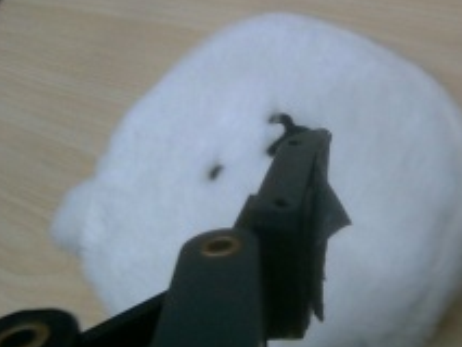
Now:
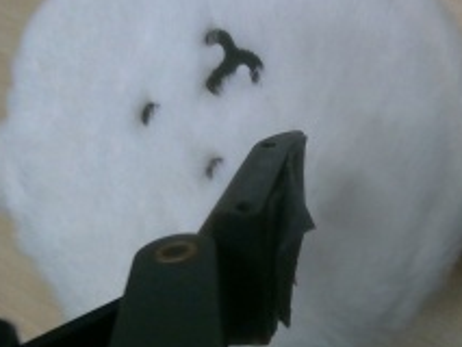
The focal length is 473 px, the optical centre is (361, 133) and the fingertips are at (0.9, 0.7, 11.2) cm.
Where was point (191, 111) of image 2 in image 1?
[255, 168]
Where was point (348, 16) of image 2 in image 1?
[385, 96]
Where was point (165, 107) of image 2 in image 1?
[232, 166]
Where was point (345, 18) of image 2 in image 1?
[383, 97]
